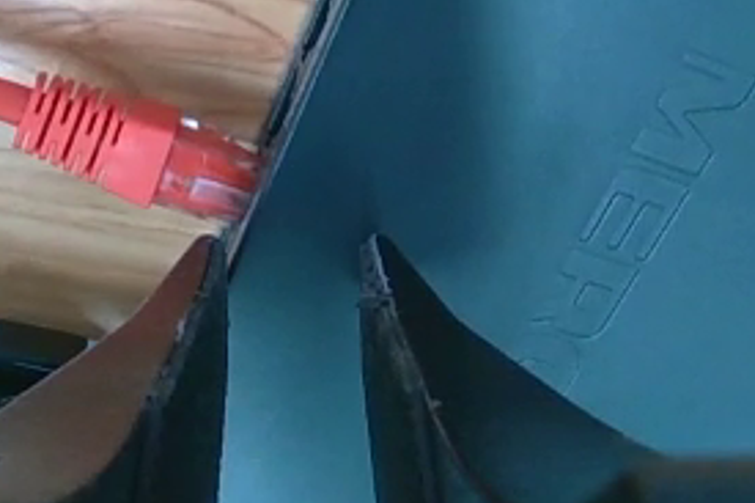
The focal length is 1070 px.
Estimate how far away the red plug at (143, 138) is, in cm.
15.9
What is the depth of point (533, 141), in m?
0.141
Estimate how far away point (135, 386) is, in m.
0.092
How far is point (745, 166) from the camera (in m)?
0.143
